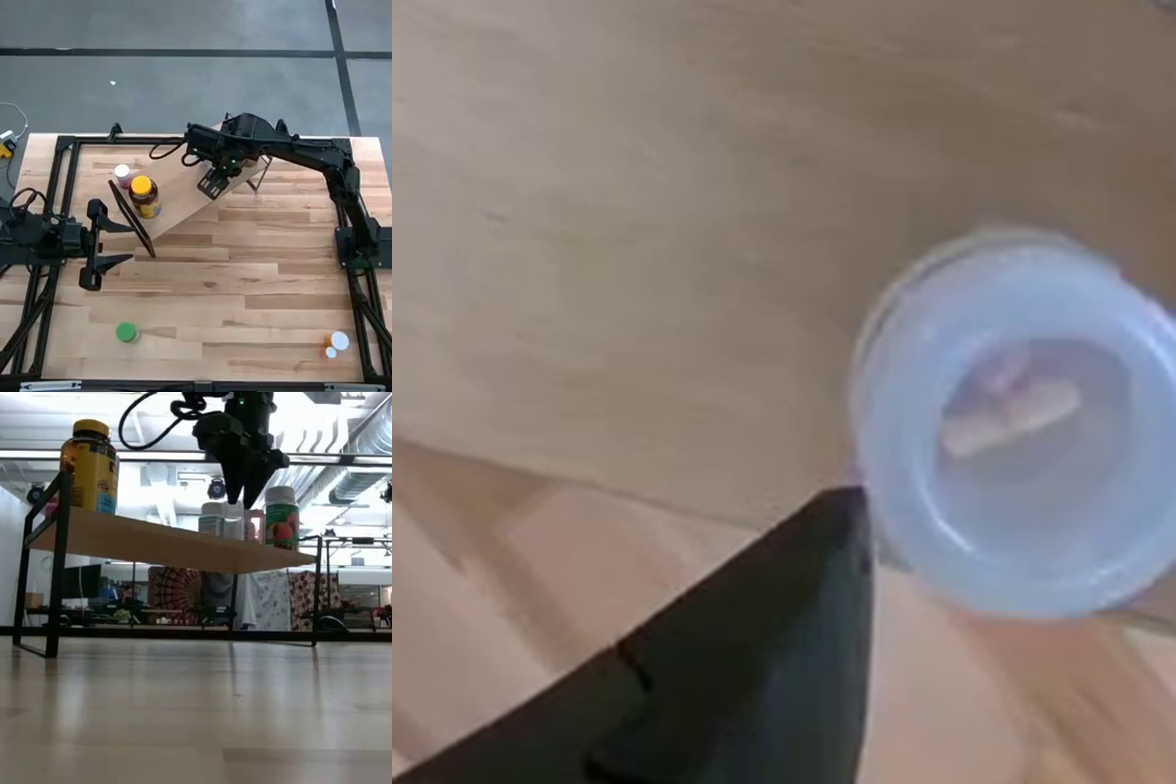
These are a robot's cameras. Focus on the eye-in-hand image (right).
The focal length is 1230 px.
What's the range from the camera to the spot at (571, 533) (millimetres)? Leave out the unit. 326
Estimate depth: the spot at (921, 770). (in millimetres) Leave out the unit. 333
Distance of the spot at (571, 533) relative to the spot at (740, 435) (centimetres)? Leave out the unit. 16.6
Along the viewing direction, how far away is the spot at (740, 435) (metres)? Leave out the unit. 0.169
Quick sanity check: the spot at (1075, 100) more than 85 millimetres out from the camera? yes
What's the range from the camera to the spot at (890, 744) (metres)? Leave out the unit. 0.332
